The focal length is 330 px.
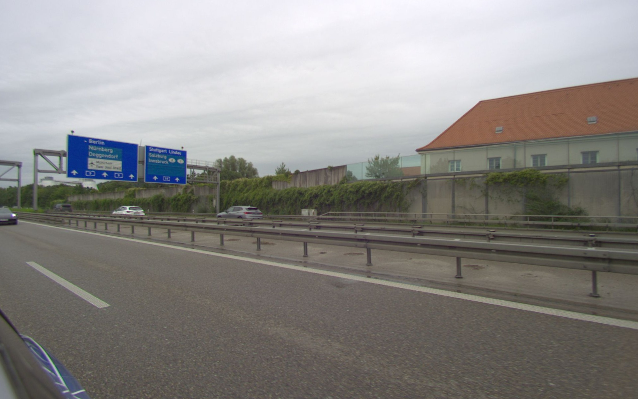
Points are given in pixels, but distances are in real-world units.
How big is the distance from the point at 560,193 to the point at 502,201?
140 inches

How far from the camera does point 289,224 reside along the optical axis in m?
12.8

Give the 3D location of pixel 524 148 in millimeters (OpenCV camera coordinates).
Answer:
(17400, -4002, 27418)

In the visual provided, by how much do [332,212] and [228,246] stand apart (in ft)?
86.2

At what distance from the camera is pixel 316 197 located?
39403 mm

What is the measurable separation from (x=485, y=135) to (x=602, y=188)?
35.3ft

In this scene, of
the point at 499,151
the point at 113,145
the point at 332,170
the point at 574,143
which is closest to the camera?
the point at 574,143

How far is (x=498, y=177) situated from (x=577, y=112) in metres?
10.3

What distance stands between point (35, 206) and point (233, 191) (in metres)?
27.5

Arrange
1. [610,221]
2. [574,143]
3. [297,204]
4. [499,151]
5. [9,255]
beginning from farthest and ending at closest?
[297,204]
[499,151]
[574,143]
[610,221]
[9,255]

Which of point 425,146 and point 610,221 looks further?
point 425,146

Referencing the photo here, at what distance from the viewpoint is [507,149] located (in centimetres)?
2812

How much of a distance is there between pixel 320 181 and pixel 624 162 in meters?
27.1

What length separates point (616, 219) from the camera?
66.9ft

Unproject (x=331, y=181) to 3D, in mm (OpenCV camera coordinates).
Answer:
(1974, -1874, 38668)

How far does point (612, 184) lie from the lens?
2059 centimetres

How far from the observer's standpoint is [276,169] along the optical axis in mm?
54496

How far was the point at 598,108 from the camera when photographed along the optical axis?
88.2ft

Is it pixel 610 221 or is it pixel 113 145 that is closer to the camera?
pixel 610 221

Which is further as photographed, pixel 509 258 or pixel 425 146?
pixel 425 146

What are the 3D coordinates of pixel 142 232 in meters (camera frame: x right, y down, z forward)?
(-9.13, 1.78, 17.67)

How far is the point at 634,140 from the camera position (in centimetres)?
2370

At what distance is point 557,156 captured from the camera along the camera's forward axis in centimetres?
2610
